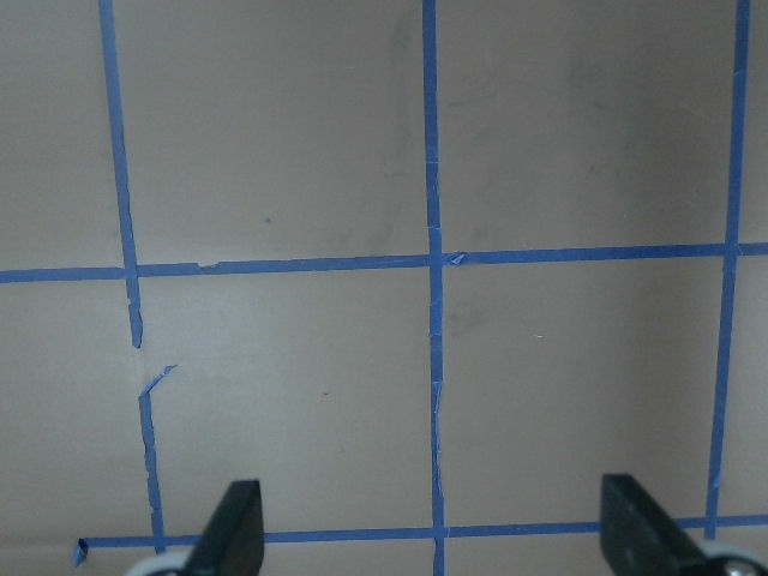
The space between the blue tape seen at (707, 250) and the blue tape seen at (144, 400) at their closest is 24.0 cm.
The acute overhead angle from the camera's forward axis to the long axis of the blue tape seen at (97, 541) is 88 degrees.
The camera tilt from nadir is 9 degrees.
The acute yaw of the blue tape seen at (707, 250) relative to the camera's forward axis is 87 degrees.
